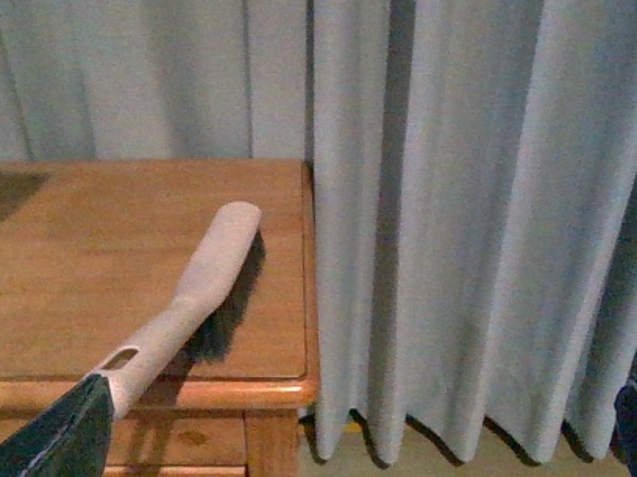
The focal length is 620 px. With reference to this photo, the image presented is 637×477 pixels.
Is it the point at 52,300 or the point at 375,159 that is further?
the point at 375,159

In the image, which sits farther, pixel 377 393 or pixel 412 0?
pixel 377 393

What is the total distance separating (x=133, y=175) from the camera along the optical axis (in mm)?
764

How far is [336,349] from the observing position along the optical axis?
93.2 cm

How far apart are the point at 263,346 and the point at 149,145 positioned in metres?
0.421

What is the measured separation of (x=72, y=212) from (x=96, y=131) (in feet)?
0.519

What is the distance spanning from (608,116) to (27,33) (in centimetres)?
70.3

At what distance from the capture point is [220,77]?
0.771m

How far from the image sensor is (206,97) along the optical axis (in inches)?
30.84

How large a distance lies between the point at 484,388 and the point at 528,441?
179mm

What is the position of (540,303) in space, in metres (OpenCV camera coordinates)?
(0.329, 0.096, 0.920)

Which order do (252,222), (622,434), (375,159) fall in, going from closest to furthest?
1. (622,434)
2. (252,222)
3. (375,159)

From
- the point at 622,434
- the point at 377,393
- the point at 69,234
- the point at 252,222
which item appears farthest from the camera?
the point at 377,393

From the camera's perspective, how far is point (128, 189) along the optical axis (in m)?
0.726

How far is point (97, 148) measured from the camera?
80.2 cm

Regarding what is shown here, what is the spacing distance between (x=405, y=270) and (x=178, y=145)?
34.3 cm

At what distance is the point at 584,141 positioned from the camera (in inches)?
30.83

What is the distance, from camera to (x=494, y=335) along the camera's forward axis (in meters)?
0.900

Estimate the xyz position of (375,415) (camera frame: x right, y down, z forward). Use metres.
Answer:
(0.094, 0.295, 1.026)

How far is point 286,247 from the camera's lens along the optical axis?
0.613 m

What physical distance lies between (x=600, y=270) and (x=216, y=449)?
0.601 m

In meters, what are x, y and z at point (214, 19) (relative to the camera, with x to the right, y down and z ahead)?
(-0.122, -0.257, 0.734)

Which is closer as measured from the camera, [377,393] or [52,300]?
[52,300]
